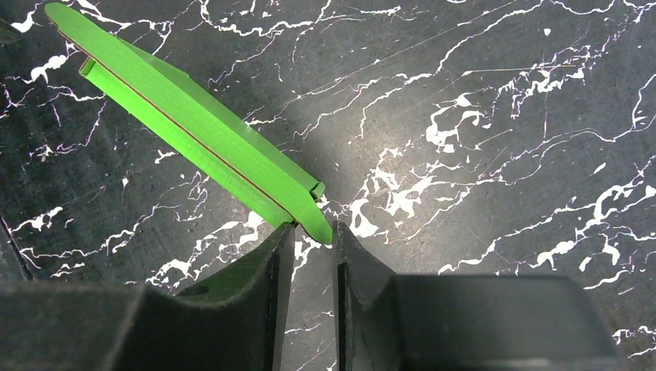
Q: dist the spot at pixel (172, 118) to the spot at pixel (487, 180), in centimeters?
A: 20.4cm
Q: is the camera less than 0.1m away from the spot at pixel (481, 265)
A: no
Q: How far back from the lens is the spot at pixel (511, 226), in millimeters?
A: 238mm
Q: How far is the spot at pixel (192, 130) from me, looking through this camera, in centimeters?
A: 14.1cm
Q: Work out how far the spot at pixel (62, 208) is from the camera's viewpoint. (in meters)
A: 0.244m
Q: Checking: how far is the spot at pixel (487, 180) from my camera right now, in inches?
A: 9.3in
